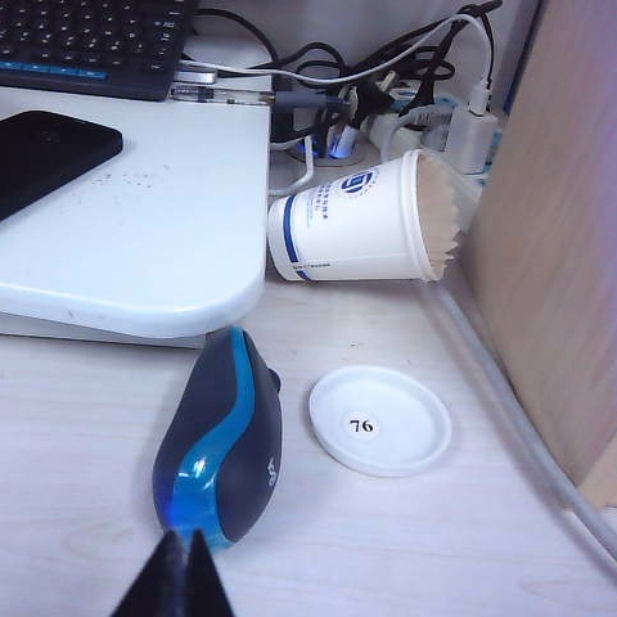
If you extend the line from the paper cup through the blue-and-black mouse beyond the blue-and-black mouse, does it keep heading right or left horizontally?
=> left
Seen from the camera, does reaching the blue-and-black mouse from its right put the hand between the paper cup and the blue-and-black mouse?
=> yes
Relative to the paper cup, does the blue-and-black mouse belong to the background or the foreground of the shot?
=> the foreground
